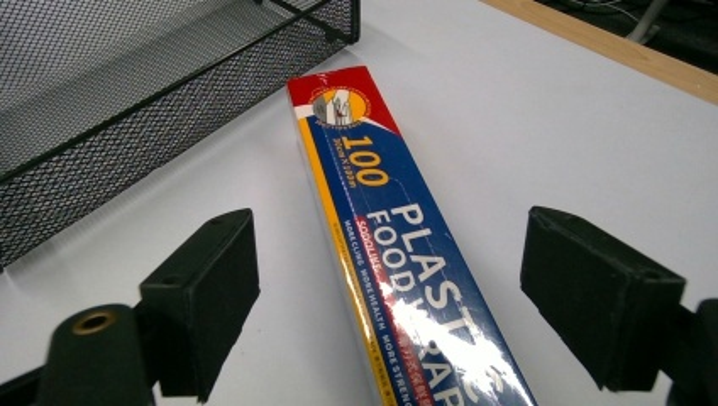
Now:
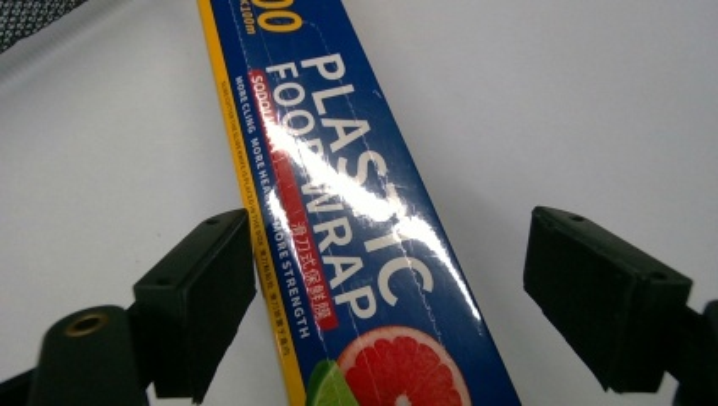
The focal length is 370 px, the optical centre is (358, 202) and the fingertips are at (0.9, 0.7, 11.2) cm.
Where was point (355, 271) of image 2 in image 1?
[446, 375]
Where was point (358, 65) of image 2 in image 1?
[432, 213]
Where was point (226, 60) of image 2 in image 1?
[336, 207]
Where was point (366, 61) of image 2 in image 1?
[438, 210]
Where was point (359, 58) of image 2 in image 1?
[432, 207]
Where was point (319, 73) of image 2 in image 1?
[404, 219]
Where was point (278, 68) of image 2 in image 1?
[375, 215]
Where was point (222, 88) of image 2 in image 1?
[334, 228]
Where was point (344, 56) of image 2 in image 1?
[421, 206]
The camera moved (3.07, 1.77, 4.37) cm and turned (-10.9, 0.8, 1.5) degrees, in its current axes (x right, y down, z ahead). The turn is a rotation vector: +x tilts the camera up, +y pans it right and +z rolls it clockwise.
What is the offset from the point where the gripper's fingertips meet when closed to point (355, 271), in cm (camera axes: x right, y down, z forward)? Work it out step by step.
In image 1: (446, 375)
Lens distortion: small
Without the rotation = (446, 375) rotated by (10.9, -0.8, -1.5) degrees = (438, 293)
Shift in x = 438 - 355 = 83 px
Pixels from centre = 438 - 358 = 80 px
Depth = (focal length · move right - pixels from centre · move ahead) / shift = (370 · 3.07 - 80 · 4.37) / 83 = (1135.9 - 349.6) / 83 = 786.3 / 83 = 9.5 cm
Right of the camera = (x - centre x) · depth / focal length = (355 - 358) · 9.5 / 370 = -0.1 cm
Down from the camera = (y - centre y) · depth / focal length = (271 - 202) · 9.5 / 370 = 1.8 cm
Offset = (right, down, depth) - fingertips = (-0.1, 1.8, 9.5) - (0.9, 0.7, 11.2) = (-1.0, 1.1, -1.7) cm
Between the fingers? yes
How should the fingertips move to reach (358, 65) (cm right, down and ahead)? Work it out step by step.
In image 1: (432, 213)
Lens distortion: small
Without the rotation = (432, 213) rotated by (10.9, -0.8, -1.5) degrees = (427, 140)
Shift in y = 140 - 65 = 75 px
Pixels from centre = 140 - 202 = -62 px
Depth = (focal length · move down - pixels from centre · move ahead) / shift = (370 · 1.77 - (-62) · 4.37) / 75 = (654.9 - (-270.94)) / 75 = 925.84 / 75 = 12.3 cm
Right of the camera = (x - centre x) · depth / focal length = (358 - 358) · 12.3 / 370 = 0.0 cm
Down from the camera = (y - centre y) · depth / focal length = (65 - 202) · 12.3 / 370 = -4.6 cm
Offset = (right, down, depth) - fingertips = (0.0, -4.6, 12.3) - (0.9, 0.7, 11.2) = (-0.9, -5.3, 1.1) cm
Between the fingers? no
